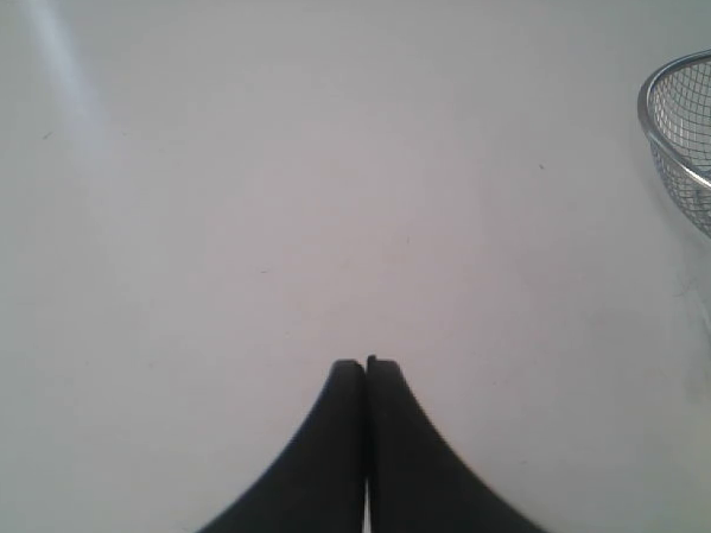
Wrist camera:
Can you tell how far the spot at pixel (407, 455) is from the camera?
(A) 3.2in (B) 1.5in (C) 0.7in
A
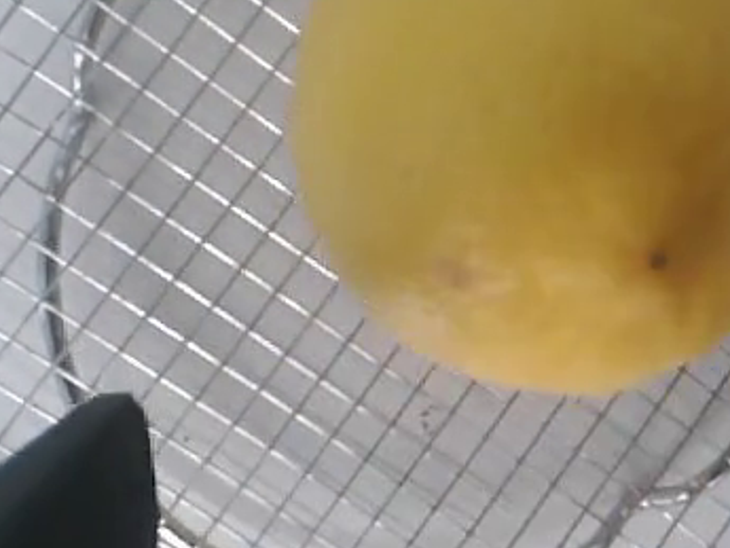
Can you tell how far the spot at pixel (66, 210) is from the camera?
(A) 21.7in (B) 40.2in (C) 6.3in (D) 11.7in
C
